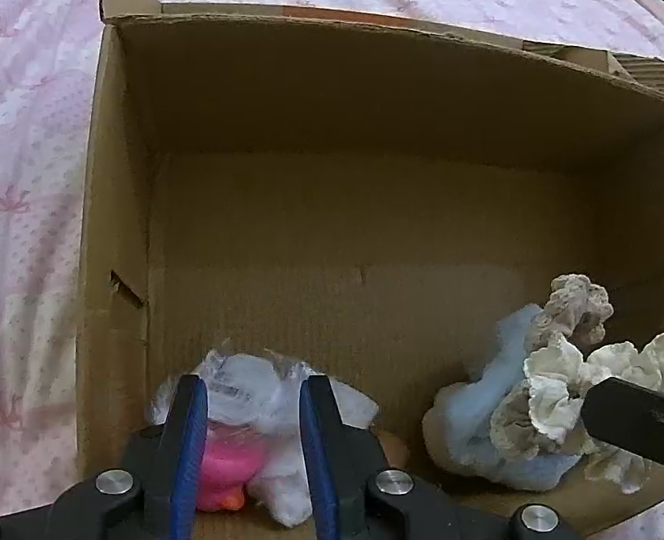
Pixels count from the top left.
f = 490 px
measured depth of the spot at pixel (578, 424): 14.5 cm
the spot at pixel (502, 210) / the spot at pixel (502, 249) distance: 2.4 cm
the spot at pixel (39, 415)-the spot at pixel (504, 173) closer to camera: the spot at pixel (39, 415)
the spot at pixel (502, 249) depth: 27.0 cm
true distance the spot at pixel (39, 415) to the spot at pixel (504, 173): 29.1 cm
depth at the spot at pixel (651, 433): 11.5 cm
the spot at pixel (502, 210) camera depth: 27.5 cm
the spot at pixel (62, 156) depth value: 27.9 cm
